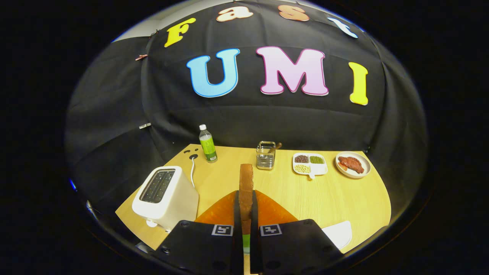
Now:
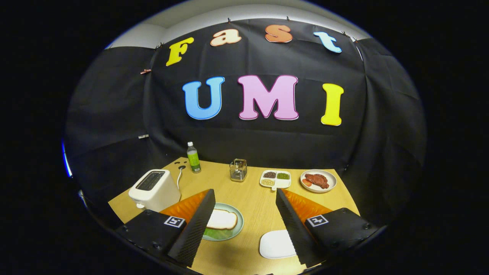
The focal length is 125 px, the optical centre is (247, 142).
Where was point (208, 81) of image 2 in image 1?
[218, 54]
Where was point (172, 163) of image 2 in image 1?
[181, 152]
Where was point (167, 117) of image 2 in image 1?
[170, 99]
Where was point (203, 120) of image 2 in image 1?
[216, 98]
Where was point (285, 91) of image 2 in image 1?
[313, 65]
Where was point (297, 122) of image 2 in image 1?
[327, 98]
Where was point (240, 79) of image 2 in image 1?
[259, 50]
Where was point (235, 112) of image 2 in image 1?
[256, 86]
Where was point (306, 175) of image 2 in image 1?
[340, 158]
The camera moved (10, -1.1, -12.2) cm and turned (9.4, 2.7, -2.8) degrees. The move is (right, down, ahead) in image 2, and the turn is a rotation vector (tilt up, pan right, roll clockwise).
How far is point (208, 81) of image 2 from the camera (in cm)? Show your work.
In image 1: (218, 54)
Lens distortion: too large to triangulate
Depth ≈ 69.5 cm
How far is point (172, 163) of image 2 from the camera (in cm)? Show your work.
In image 1: (181, 152)
Lens distortion: too large to triangulate
Depth ≈ 79.4 cm
